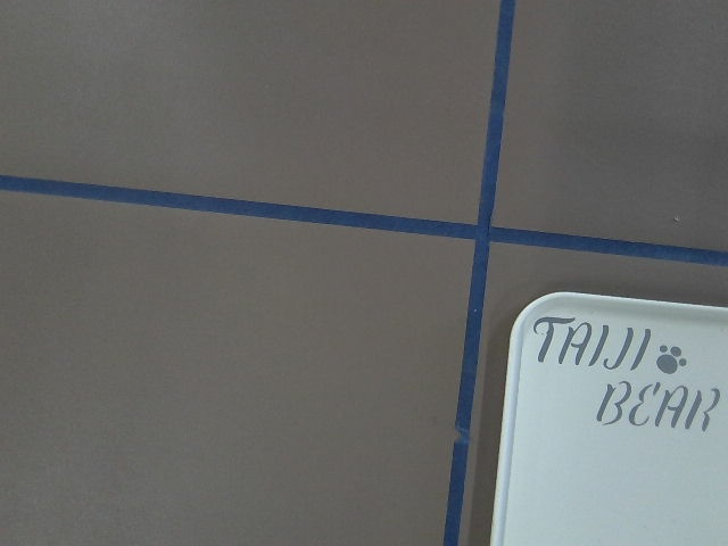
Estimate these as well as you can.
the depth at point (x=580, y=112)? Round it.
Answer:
~0.35 metres
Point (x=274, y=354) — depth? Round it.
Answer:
~0.35 metres
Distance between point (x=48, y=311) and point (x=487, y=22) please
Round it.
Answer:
~0.35 metres
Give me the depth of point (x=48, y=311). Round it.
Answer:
~0.35 metres
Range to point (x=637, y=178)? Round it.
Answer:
~0.35 metres
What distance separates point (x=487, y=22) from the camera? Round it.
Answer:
~0.35 metres
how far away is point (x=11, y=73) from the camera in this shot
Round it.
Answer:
~0.35 metres
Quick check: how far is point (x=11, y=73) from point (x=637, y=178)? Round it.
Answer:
~0.43 metres
